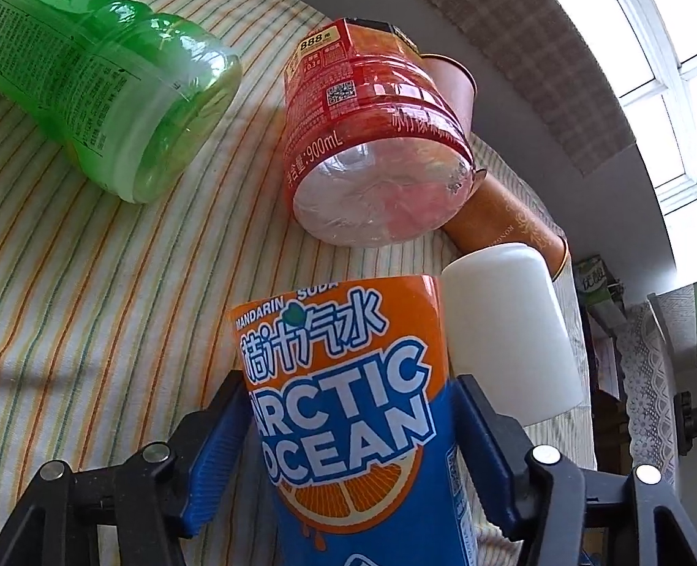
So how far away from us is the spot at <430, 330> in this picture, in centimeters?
9 cm
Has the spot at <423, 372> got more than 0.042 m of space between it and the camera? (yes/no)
Yes
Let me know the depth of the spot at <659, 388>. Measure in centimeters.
81 cm
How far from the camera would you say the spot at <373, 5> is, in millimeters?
345 mm
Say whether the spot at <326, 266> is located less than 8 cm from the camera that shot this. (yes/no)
No
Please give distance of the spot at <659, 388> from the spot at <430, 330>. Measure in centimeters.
119 cm
